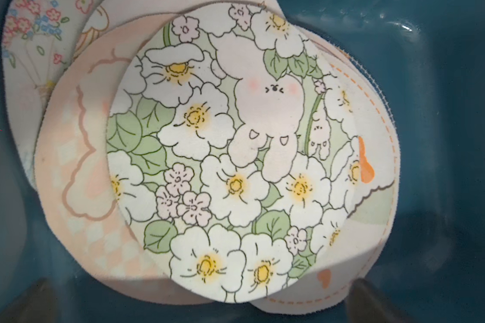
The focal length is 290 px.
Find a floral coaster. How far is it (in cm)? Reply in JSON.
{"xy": [231, 131], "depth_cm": 19.2}
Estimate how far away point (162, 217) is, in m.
0.185
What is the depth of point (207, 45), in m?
0.186
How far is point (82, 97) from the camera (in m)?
0.165
